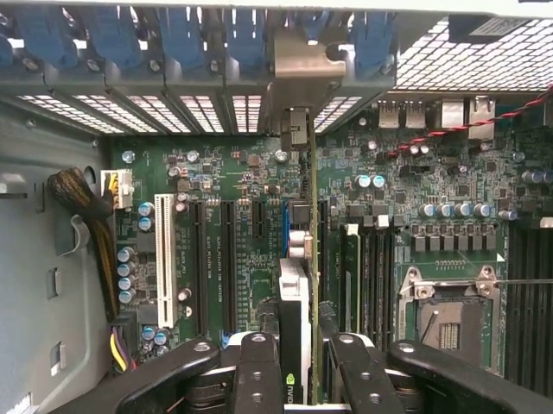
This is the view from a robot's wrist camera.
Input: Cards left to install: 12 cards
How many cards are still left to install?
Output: 12 cards
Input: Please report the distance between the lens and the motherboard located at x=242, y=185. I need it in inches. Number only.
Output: 9.0
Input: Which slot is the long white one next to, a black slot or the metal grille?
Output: The long white slot is next to a black slot on the board.
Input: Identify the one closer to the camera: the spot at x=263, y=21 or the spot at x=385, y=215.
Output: spot at x=263, y=21
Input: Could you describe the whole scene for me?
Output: The inside of an open metal computer case is seen from above, with a green circuit board full of slots, capacitors and connectors. Black gripper fingers reach in from the bottom edge around a card standing upright near the middle. Blue plastic clips and perforated metal run along the top, and a bundle of cables hangs on the left.
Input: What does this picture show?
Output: It shows a black robotic gripper at an upright expansion card inside an open desktop computer case.
